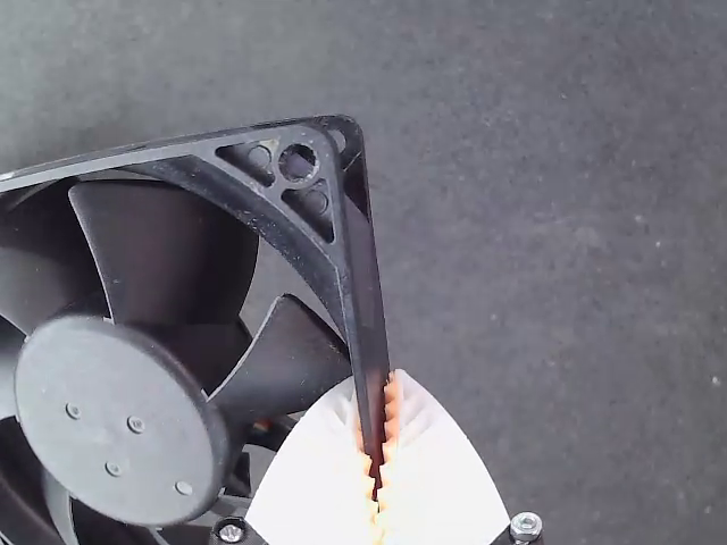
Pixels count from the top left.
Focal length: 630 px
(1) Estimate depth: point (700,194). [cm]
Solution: 26.7
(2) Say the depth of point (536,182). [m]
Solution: 0.289
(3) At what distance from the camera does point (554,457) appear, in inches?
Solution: 11.6
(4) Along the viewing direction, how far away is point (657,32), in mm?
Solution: 266
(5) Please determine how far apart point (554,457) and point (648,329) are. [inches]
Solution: 3.1
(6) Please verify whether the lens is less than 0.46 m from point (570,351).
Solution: Yes
